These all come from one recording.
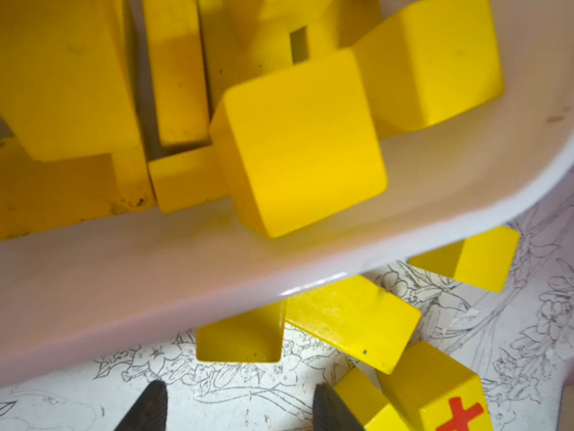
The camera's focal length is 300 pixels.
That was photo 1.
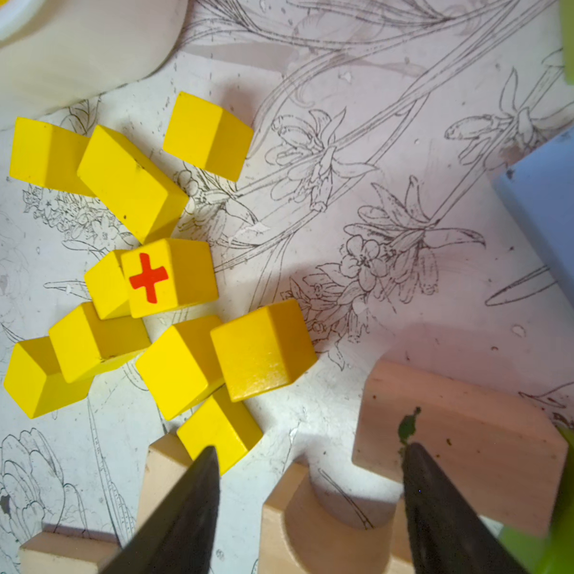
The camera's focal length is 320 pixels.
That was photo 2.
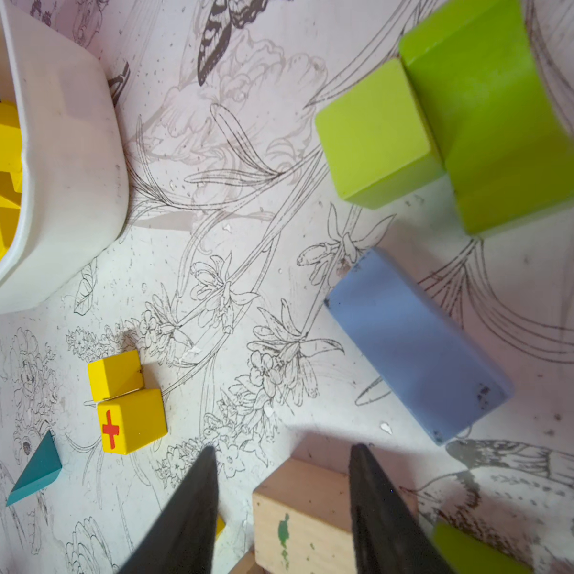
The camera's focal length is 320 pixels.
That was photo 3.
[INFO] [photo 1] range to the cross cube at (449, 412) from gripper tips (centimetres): 9
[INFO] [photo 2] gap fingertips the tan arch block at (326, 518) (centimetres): 7
